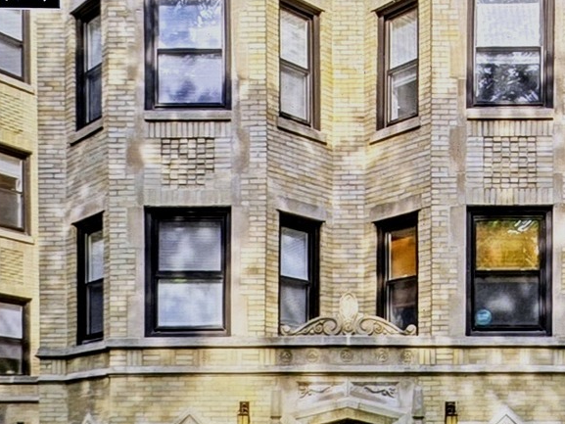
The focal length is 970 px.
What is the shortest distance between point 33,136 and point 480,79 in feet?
38.9

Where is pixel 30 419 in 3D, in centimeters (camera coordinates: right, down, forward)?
(-529, 433, 2076)

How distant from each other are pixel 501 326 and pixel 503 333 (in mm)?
110

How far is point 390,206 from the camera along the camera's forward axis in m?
15.4

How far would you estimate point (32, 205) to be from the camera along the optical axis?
74.4ft

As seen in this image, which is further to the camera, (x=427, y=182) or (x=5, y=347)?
(x=5, y=347)

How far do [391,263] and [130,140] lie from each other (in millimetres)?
4570

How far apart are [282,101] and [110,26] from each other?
294 centimetres

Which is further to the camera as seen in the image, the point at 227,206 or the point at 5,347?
the point at 5,347

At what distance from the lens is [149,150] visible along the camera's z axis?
48.2 feet

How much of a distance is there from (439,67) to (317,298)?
4123 mm

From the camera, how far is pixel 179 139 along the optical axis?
48.2 ft

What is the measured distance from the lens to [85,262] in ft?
51.4

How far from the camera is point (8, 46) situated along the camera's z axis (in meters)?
22.2

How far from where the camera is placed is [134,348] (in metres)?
14.4

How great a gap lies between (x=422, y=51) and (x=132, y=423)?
711 cm

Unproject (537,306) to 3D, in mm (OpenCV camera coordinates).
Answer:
(3794, 1396, 14645)

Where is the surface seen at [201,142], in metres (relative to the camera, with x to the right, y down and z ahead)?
(-1.24, -1.07, 14.69)

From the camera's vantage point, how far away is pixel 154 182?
14.6 metres

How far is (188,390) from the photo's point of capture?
47.1 ft
